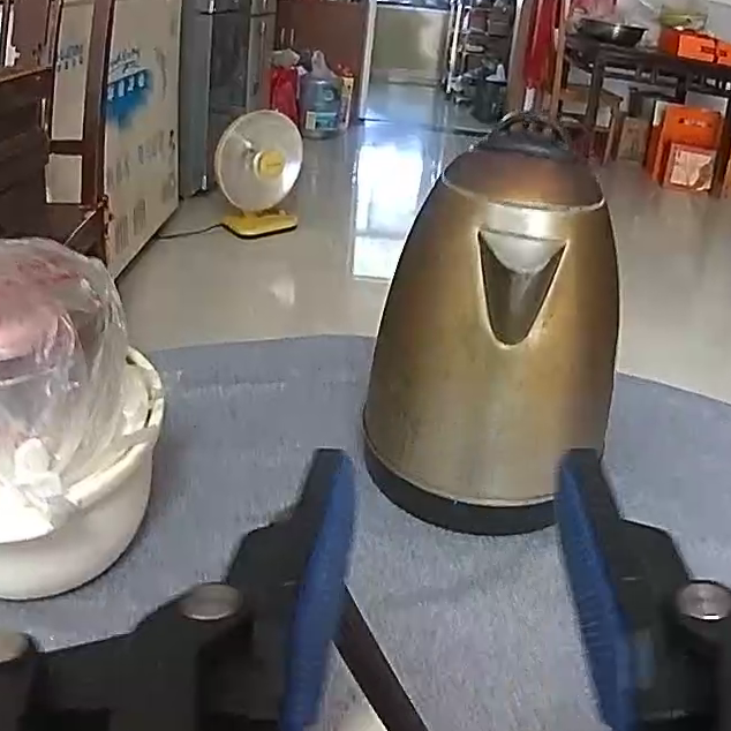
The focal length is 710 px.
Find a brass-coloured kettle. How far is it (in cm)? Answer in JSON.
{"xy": [492, 372], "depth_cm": 36.6}
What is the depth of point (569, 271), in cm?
36.0
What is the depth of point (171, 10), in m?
2.07
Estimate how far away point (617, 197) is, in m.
3.43
